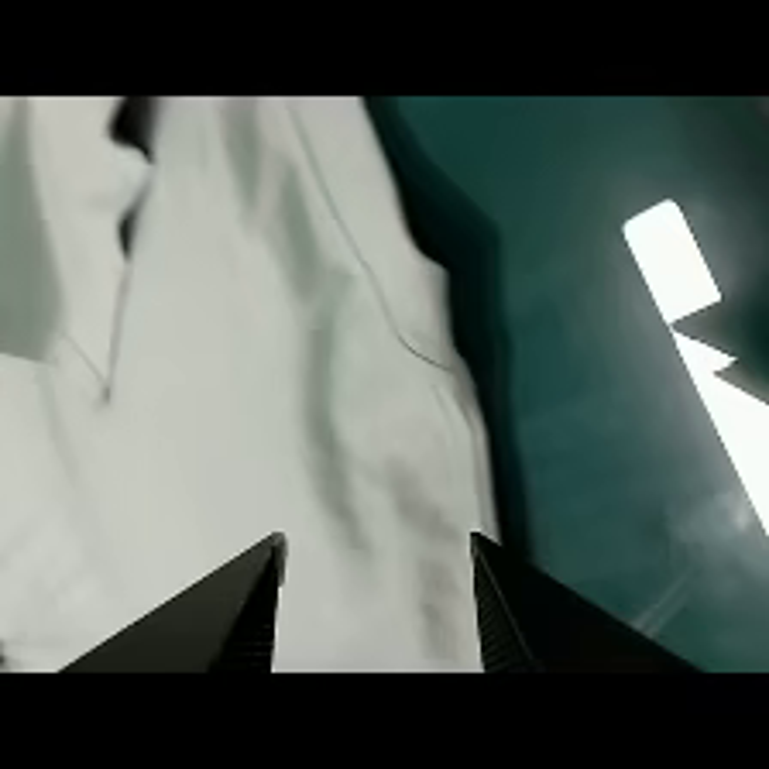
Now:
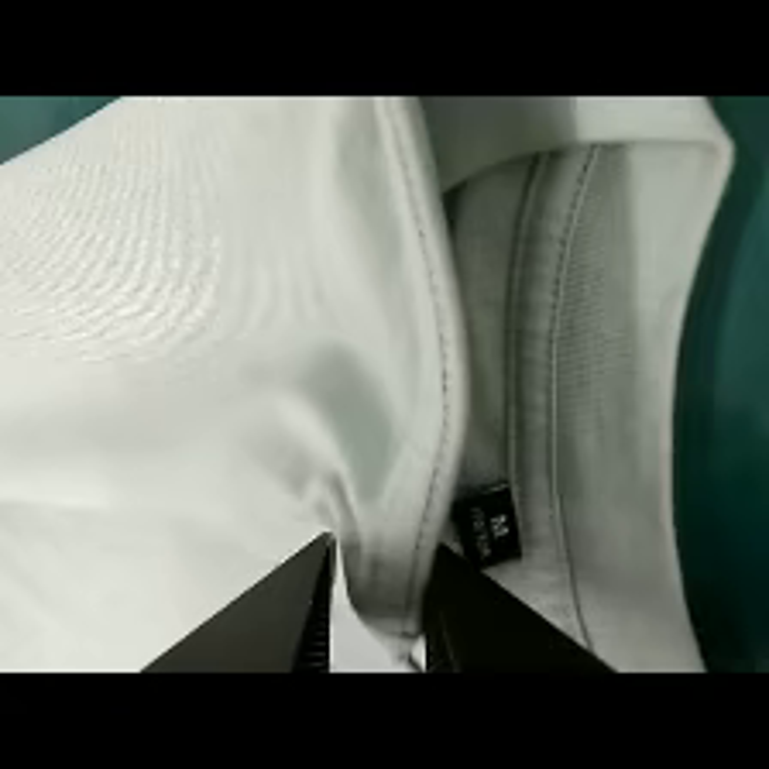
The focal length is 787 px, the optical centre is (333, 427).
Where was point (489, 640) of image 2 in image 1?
on the gripper
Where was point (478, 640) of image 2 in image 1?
on the gripper
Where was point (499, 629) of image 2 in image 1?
on the gripper
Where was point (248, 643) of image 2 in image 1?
on the gripper
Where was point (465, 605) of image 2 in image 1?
on the gripper
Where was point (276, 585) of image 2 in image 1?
on the gripper
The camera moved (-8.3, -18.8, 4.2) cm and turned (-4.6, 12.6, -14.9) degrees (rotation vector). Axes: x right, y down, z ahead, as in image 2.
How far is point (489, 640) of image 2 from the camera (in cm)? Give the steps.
In image 1: it moves with the camera, so can't triangulate
Estimated depth ≈ 13.7 cm
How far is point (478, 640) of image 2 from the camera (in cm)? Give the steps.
In image 1: it moves with the camera, so can't triangulate
Estimated depth ≈ 13.7 cm
